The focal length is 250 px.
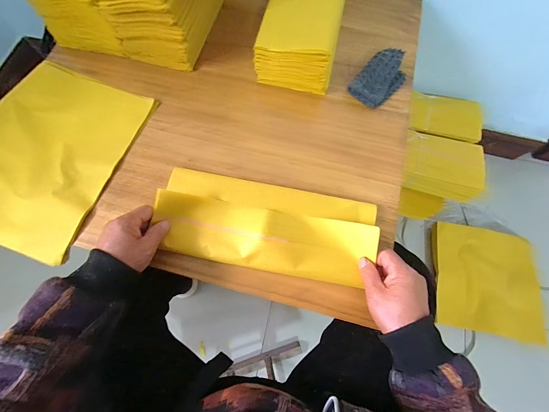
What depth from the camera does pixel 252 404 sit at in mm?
283

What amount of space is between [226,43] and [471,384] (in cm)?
61.3

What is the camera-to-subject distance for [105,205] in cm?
38.4

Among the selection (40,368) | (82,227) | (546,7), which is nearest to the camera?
(40,368)

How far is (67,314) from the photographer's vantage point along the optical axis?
25.1 centimetres

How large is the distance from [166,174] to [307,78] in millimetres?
285

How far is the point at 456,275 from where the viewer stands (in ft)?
2.503

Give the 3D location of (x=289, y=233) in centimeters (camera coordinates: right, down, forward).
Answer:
(2.1, 3.9, 34.7)

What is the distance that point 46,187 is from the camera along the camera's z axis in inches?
14.99

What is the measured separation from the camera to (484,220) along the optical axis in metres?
0.825

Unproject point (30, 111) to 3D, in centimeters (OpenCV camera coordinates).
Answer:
(-42.1, -16.3, 43.1)

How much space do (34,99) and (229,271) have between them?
1.532 feet

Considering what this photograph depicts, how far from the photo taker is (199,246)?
0.348 m

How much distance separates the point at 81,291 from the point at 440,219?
0.969 metres

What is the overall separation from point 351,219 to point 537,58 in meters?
0.964

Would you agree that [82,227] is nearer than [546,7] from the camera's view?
Yes

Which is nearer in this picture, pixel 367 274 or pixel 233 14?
pixel 367 274

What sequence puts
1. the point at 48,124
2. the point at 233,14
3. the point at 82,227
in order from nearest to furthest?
the point at 82,227
the point at 48,124
the point at 233,14

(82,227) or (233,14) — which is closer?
(82,227)

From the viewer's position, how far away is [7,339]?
0.224m

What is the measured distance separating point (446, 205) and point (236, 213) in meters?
0.784

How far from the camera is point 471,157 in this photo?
2.046ft

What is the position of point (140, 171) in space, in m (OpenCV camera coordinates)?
(-0.216, -0.056, 0.401)
